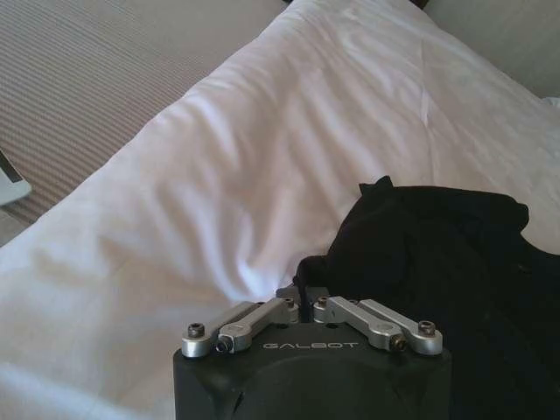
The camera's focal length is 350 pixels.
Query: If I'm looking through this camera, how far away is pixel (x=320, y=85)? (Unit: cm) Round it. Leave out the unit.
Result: 48
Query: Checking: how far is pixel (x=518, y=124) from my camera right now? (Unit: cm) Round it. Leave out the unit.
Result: 80
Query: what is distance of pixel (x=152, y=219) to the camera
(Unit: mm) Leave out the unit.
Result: 228
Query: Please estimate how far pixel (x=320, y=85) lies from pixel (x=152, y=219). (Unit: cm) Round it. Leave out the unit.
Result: 34
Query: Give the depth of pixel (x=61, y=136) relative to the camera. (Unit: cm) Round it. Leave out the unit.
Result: 45
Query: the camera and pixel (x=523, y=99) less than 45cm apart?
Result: No.
